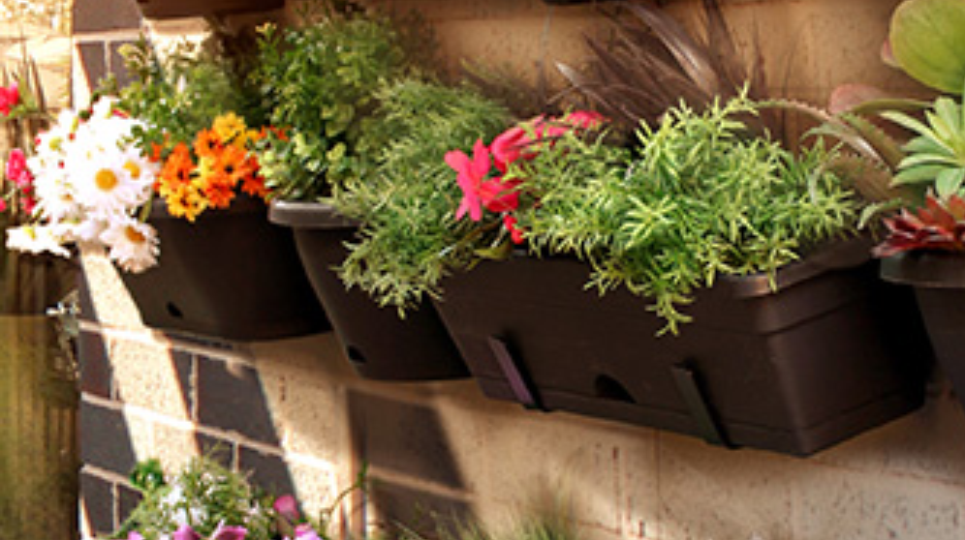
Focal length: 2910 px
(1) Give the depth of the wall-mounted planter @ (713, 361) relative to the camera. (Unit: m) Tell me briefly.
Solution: Its depth is about 2.50 metres.
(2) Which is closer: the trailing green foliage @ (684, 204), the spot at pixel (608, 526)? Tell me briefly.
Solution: The trailing green foliage @ (684, 204) is closer to the camera.
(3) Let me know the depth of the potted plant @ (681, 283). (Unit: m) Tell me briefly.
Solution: Roughly 2.43 metres from the viewpoint.
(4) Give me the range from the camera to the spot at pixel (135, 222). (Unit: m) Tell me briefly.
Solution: The camera is 3.25 metres from the spot at pixel (135, 222).
